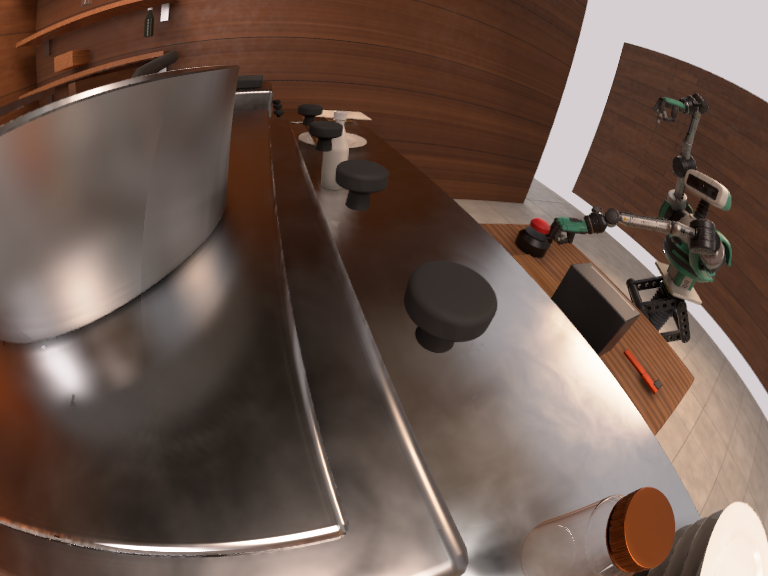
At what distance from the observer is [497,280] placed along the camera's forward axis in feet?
1.686

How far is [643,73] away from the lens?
113.54 inches

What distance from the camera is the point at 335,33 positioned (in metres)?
1.781

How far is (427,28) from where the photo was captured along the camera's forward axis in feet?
6.323

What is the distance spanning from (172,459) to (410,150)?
2.984 m

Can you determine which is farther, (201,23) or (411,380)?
(201,23)

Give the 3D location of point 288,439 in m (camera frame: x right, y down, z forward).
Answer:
(-0.036, 0.057, 0.103)

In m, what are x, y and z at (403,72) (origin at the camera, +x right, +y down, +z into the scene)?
(0.164, -1.817, 2.169)

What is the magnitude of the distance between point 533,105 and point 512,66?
0.559m

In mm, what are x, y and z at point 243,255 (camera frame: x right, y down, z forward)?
(-88, -20, 179)

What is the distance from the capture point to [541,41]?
7.161 feet

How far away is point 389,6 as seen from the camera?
172.1cm

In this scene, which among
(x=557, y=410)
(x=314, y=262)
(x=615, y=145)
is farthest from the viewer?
(x=615, y=145)

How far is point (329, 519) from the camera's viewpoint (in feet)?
0.273

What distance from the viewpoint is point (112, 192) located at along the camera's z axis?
3.68 inches

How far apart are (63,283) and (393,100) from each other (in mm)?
2767

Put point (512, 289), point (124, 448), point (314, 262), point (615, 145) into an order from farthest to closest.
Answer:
point (615, 145)
point (512, 289)
point (314, 262)
point (124, 448)

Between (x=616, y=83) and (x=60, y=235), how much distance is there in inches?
252.13

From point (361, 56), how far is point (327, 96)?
1.430ft

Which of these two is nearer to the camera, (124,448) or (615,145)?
(124,448)

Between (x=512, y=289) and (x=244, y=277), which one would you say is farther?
(x=512, y=289)

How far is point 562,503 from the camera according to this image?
0.233 metres

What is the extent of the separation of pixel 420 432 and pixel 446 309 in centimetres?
21.4
